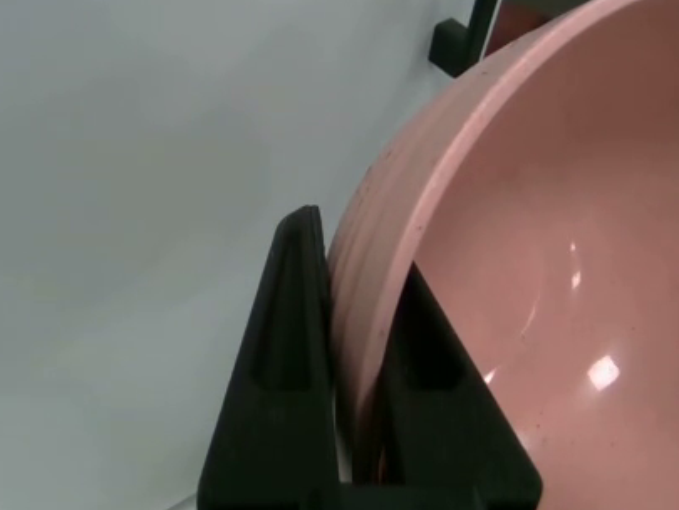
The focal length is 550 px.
<question>camera to the pink bowl near column 617, row 270 distance pls</question>
<answer>It's roughly 17.4 centimeters from the lens.</answer>
<question>Which is farther out, the surface at column 290, row 124 or the surface at column 466, row 195?</question>
<answer>The surface at column 290, row 124.</answer>
<question>For this image, determine the depth of the surface at column 0, row 91.</question>
<answer>Roughly 15.5 centimeters.</answer>
<question>Quick one: depth of the surface at column 131, row 371?</question>
<answer>It's roughly 30.5 centimeters from the lens.</answer>
<question>From this vantage point, how far off is the surface at column 550, row 187?</question>
<answer>Around 16.2 centimeters.</answer>
<question>how far the pink bowl near column 617, row 270 from the surface at column 550, row 187</question>
<answer>Somewhere around 3.6 centimeters.</answer>
<question>What's the straight distance from the surface at column 146, row 20 over to the surface at column 290, row 124?</question>
<answer>My estimate is 8.6 centimeters.</answer>
<question>depth of the surface at column 146, row 20</question>
<answer>Depth: 16.8 centimeters.</answer>
